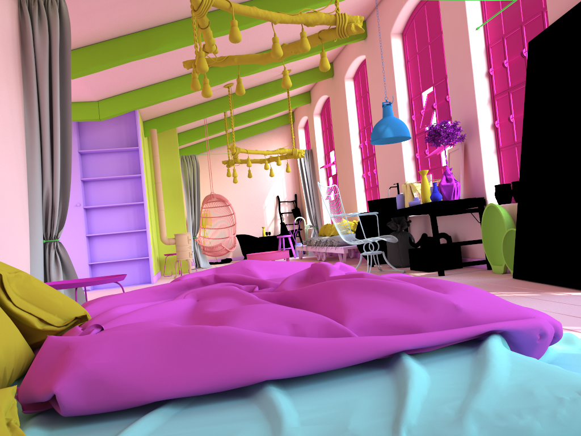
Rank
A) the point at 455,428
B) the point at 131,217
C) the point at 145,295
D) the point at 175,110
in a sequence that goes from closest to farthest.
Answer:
the point at 455,428
the point at 145,295
the point at 131,217
the point at 175,110

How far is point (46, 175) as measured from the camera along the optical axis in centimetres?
399

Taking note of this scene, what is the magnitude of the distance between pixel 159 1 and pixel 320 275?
4.51 metres

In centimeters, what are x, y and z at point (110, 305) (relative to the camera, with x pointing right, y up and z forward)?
(-75, -34, 209)

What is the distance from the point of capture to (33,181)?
12.9 ft

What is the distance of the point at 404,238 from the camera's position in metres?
6.95

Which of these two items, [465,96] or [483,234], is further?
[465,96]

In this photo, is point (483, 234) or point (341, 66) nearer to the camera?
point (483, 234)

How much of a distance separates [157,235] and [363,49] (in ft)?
18.4

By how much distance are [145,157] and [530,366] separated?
908cm

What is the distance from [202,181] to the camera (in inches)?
557

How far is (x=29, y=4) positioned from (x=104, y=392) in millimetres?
4097

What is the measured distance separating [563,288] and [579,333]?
152 cm

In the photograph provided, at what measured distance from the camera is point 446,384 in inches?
48.6

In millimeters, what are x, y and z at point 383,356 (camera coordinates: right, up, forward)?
(252, -362, 1369)

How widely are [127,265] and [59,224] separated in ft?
15.6

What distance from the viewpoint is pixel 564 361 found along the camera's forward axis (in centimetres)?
202

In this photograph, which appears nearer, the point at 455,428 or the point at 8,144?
the point at 455,428

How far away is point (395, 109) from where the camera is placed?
7.78 m

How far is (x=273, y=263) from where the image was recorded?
9.10 ft

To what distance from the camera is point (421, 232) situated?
7.30 m

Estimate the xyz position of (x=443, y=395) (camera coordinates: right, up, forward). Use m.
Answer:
(0.36, -0.40, 1.17)

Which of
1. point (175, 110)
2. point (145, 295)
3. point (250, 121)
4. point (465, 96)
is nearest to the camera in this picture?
point (145, 295)
